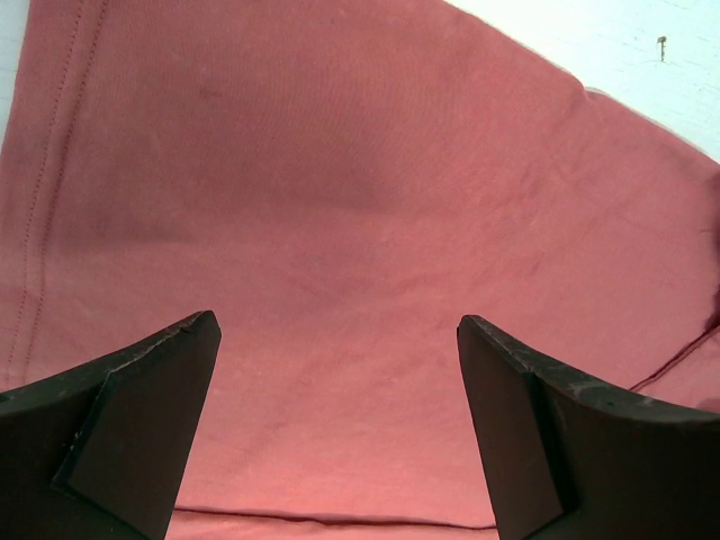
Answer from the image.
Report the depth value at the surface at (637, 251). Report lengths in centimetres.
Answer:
Approximately 22.4 centimetres
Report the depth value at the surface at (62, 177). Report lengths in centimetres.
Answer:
Approximately 16.1 centimetres
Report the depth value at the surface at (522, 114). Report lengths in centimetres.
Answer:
Approximately 18.1 centimetres
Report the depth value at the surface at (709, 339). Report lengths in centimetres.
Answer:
Approximately 26.4 centimetres
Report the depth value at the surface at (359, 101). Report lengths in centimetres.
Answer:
Approximately 16.8 centimetres
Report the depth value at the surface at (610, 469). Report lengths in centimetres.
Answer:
Approximately 6.2 centimetres
